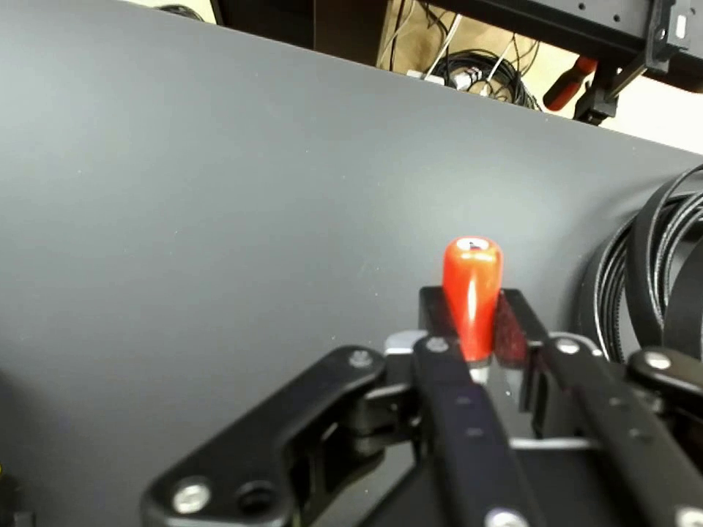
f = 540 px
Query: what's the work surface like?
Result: plain dark grey tabletop
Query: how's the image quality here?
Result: a bit soft, bright glare on the surface
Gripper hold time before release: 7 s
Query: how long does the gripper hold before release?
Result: It holds for 7 s before release.
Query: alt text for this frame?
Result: A black robotic gripper holds an object with a glossy red-orange handle above a table.
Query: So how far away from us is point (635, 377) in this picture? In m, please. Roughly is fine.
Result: about 0.12 meters
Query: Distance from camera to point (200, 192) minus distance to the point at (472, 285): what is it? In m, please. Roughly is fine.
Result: about 0.21 meters
